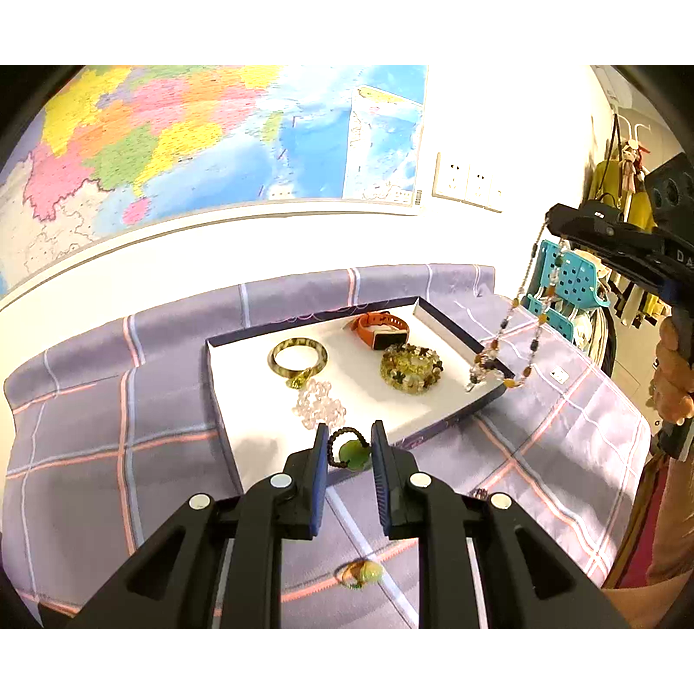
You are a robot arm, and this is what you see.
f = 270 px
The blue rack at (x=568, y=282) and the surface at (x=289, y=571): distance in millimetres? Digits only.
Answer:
999
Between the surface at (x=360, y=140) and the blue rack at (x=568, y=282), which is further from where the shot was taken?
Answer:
blue rack at (x=568, y=282)
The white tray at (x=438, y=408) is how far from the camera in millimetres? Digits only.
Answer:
258
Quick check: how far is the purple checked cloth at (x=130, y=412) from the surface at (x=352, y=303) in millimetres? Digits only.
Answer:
349
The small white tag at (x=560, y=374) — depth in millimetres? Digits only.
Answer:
322
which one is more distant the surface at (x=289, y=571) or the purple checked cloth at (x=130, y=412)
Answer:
purple checked cloth at (x=130, y=412)
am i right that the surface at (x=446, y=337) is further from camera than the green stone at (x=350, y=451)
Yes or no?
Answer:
yes
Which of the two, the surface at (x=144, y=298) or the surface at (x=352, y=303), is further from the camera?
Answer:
surface at (x=352, y=303)
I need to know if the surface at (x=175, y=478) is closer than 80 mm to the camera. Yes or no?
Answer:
no
